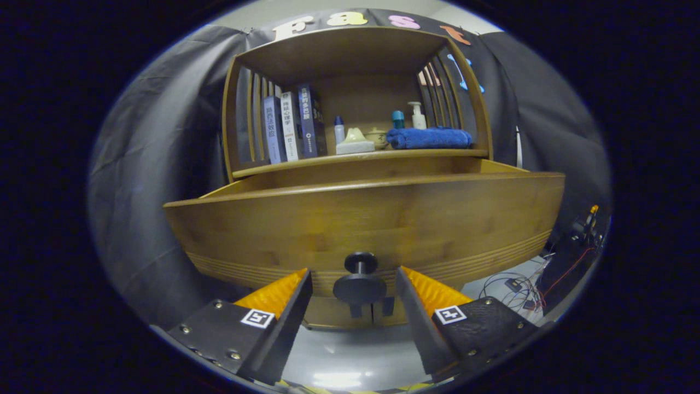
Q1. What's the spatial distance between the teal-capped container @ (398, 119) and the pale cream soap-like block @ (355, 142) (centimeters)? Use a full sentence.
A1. The direct distance between the teal-capped container @ (398, 119) and the pale cream soap-like block @ (355, 142) works out to 28.8 centimeters.

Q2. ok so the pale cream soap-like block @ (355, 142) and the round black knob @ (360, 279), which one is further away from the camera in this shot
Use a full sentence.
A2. Seen from the camera, of the pale cream soap-like block @ (355, 142) and the round black knob @ (360, 279) the further one is the pale cream soap-like block.

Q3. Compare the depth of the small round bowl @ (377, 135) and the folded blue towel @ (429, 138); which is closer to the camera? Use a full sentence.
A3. Comparing the small round bowl @ (377, 135) with the folded blue towel @ (429, 138), the nearer to the camera is the folded blue towel.

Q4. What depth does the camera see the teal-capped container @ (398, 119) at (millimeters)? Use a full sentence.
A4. In camera coordinates, the teal-capped container @ (398, 119) has a depth of 491 millimeters.

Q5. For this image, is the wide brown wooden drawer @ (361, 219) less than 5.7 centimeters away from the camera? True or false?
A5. false

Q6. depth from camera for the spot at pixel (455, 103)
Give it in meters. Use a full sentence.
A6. From the lens, the spot at pixel (455, 103) is about 0.331 meters away.

